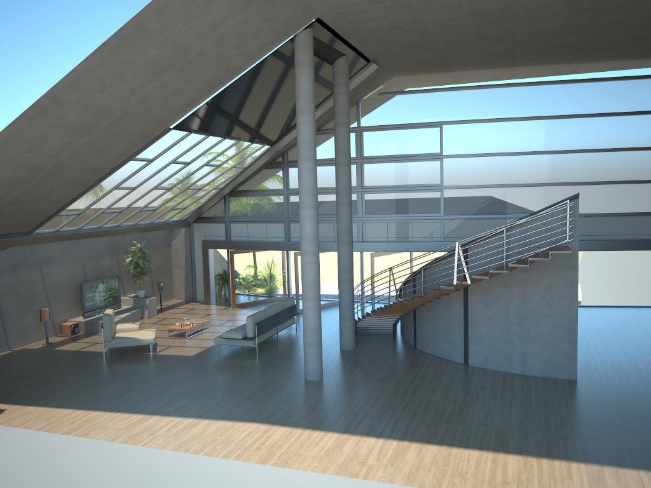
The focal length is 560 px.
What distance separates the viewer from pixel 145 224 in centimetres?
1755

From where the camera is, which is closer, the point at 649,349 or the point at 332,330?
the point at 649,349

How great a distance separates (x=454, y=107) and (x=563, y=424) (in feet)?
32.8

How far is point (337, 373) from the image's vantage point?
1183 centimetres

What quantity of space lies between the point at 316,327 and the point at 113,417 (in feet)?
13.3

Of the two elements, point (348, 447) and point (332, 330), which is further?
point (332, 330)

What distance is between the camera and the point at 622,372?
37.4 ft

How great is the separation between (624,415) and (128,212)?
12.9 metres

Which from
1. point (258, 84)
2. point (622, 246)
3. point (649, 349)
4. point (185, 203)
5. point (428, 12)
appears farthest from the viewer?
point (185, 203)

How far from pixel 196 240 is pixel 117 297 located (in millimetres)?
3713

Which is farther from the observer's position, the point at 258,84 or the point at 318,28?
the point at 258,84

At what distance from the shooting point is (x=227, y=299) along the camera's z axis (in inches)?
818

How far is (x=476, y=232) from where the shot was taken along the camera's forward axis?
16.4m

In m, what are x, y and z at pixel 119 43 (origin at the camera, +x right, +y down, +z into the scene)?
(-3.05, -2.97, 8.35)

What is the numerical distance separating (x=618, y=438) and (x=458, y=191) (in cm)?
918

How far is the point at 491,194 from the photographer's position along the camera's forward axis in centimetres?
1624

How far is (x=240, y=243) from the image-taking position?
18.9 metres

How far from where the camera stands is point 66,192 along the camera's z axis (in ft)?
40.8

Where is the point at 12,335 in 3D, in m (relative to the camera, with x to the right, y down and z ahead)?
(-8.04, 2.34, 14.49)

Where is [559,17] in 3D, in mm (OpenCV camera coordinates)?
(4643, -4504, 11205)

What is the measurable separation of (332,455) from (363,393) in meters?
2.61

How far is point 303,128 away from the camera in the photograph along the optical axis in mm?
10991

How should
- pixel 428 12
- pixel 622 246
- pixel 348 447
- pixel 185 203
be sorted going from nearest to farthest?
1. pixel 348 447
2. pixel 428 12
3. pixel 622 246
4. pixel 185 203
